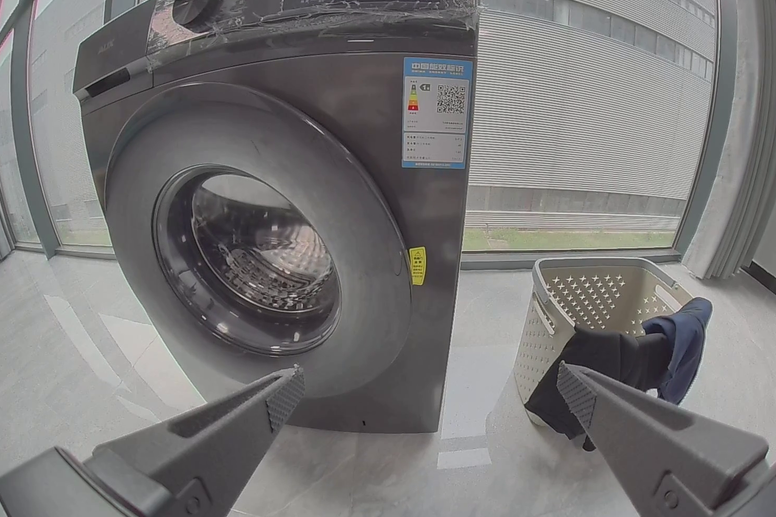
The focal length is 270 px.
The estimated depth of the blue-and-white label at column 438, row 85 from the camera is 24.3cm.
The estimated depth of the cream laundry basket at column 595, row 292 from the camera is 65.6cm.
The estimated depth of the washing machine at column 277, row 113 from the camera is 21.3cm.
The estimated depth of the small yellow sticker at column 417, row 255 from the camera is 32.7cm.
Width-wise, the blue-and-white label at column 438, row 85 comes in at 6.5cm.
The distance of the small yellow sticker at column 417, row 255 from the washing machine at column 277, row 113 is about 21.4cm.
